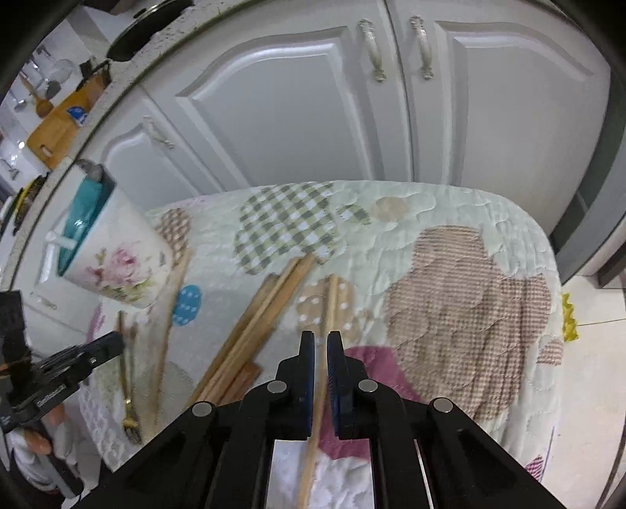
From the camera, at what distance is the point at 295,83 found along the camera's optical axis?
0.287m

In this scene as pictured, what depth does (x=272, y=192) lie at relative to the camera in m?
0.231

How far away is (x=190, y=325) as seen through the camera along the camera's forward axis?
19.4cm

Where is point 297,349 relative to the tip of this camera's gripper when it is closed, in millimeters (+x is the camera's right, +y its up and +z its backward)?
(-13, -11, -26)

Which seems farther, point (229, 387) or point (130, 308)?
point (130, 308)

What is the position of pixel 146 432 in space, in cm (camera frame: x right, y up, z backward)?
(-16.8, -15.3, -15.8)

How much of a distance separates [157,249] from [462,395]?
0.970ft

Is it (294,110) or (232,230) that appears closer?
(232,230)

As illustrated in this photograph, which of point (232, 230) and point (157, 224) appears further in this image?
point (157, 224)

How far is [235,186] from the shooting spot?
542 millimetres

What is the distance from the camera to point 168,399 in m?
0.167

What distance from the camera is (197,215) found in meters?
0.265

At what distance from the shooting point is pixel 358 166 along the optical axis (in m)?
0.437

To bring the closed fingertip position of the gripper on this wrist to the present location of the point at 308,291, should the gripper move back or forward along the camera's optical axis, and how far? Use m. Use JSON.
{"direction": "forward", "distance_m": 0.042}

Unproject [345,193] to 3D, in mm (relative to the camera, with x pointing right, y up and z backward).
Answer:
(26, 72, -198)

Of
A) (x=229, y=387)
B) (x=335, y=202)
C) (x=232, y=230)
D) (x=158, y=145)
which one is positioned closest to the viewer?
(x=229, y=387)

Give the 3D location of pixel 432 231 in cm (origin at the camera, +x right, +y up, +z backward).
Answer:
(8.4, 3.3, -15.8)

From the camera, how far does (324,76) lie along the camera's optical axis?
10.64 inches

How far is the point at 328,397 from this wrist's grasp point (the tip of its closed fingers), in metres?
0.037

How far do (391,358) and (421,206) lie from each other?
4.57 inches

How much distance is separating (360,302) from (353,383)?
8.2 cm

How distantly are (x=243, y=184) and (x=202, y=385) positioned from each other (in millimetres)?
489

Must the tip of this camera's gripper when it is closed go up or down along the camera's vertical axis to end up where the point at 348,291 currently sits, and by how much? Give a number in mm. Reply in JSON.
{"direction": "up", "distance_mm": 27}

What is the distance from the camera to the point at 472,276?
5.32 inches

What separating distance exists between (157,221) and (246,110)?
9.63 inches

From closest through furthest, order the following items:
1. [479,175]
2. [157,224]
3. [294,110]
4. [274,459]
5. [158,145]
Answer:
[274,459], [157,224], [294,110], [479,175], [158,145]

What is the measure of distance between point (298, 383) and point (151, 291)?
0.735 ft
